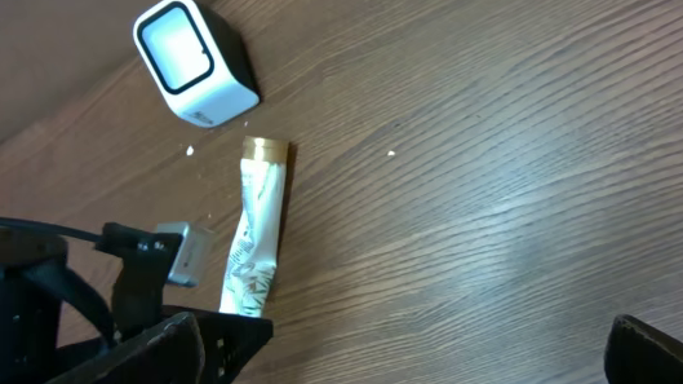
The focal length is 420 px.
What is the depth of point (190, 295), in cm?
51.6
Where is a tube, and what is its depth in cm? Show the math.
Pixel: (254, 243)
Endpoints: (237, 224), (281, 230)
Apparent size = √((281 - 237)² + (230 - 224)²) = 44 px
Physical size ≈ 5.0 cm
Distance from the camera = focal length · physical size / apparent size = 420 · 5.0 / 44 = 47.7 cm
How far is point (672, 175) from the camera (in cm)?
35.9
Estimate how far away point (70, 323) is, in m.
0.573
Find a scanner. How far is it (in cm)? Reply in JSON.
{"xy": [193, 62], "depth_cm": 45.2}
